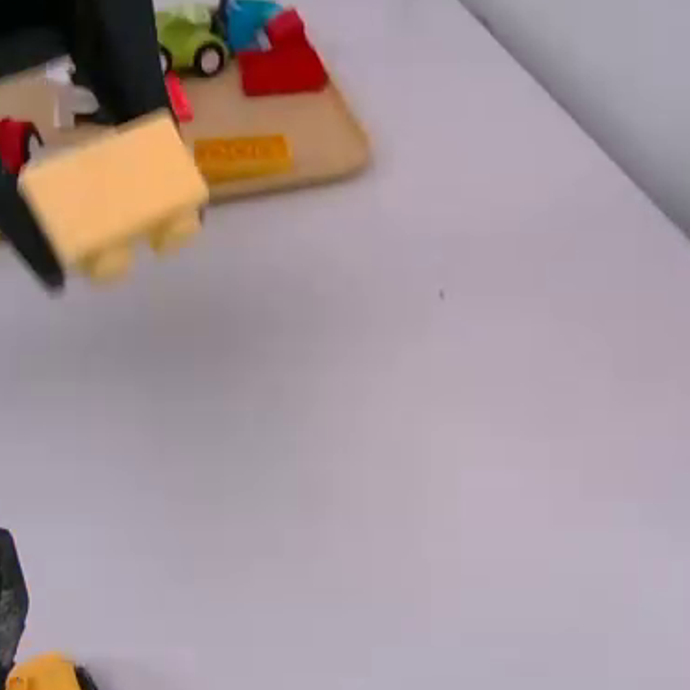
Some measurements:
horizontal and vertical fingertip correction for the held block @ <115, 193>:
left by 5.5 cm, up by 2.7 cm
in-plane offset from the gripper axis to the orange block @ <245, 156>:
left by 8.7 cm, down by 5.0 cm
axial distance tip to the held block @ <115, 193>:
7.5 cm
